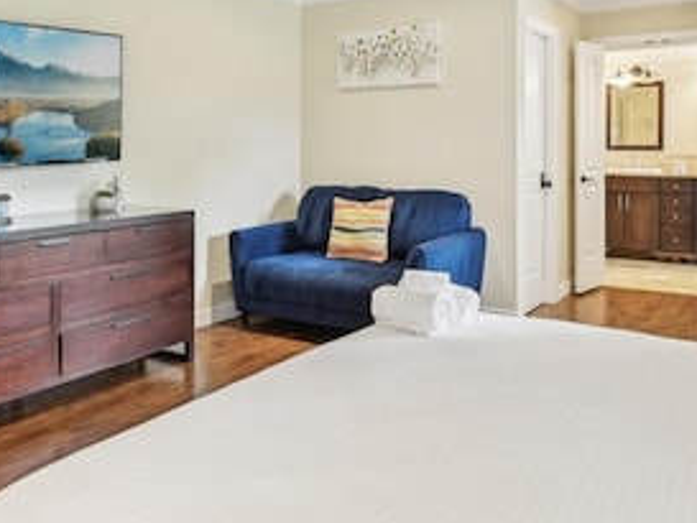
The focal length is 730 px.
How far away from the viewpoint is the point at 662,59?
25.2ft

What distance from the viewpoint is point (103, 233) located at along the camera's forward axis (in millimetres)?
3675

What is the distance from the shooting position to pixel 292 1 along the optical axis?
5432 millimetres

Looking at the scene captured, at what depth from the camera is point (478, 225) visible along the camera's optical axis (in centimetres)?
498

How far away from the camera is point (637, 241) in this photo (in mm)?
7512

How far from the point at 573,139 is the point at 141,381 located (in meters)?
3.68

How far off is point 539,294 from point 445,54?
190cm

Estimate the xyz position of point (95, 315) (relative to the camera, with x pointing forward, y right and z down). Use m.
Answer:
(3.69, -1.22, 0.24)

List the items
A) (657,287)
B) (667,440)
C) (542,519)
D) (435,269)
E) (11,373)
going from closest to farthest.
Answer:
1. (542,519)
2. (667,440)
3. (11,373)
4. (435,269)
5. (657,287)

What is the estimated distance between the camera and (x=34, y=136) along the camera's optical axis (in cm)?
381

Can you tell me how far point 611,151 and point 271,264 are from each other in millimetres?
5046

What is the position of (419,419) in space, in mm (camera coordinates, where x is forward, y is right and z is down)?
(1725, 167, 347)

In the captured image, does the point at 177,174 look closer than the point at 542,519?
No

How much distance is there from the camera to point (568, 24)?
5.51 meters

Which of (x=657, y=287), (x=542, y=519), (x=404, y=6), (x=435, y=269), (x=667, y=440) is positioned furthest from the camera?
(x=657, y=287)

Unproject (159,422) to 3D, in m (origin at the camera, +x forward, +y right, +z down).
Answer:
(1.74, -0.42, 0.35)

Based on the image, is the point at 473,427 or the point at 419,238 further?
the point at 419,238

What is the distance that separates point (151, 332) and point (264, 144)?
74.8 inches

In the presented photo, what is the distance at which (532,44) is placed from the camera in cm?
492

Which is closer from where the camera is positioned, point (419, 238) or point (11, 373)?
point (11, 373)

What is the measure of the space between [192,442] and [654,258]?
6.88 metres

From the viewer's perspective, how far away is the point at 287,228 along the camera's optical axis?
17.1 ft

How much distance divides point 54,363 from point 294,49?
3.08 metres
